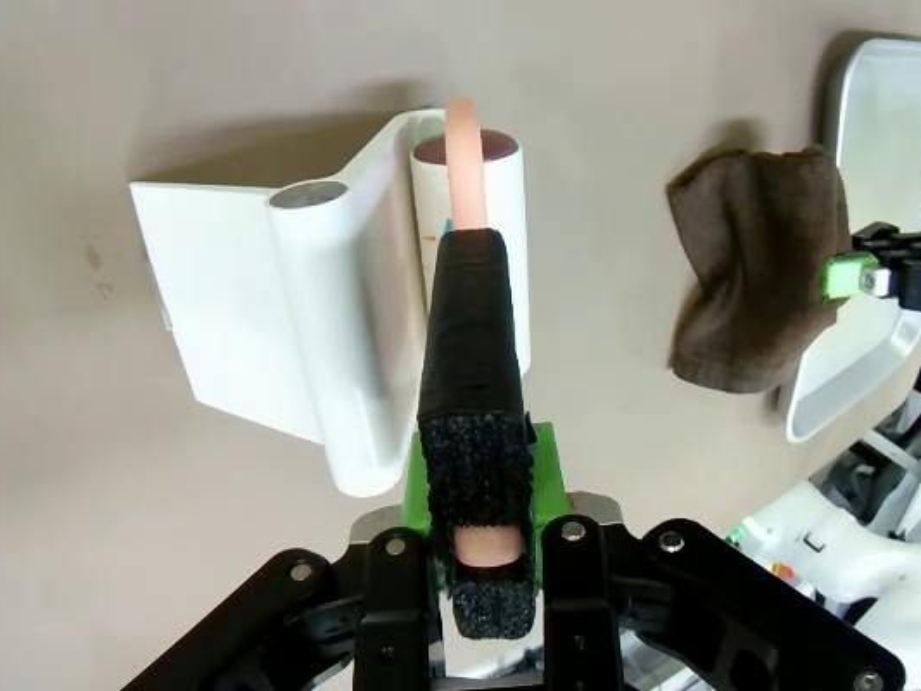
The camera sees the white cylinder near (317, 223) at a depth of 165 millimetres.
The camera sees the pale pink stick near (462, 125) at a depth of 187 millimetres.
The actual distance between the white cylinder near (317, 223) and the pale pink stick near (462, 125) is close to 56 millimetres.
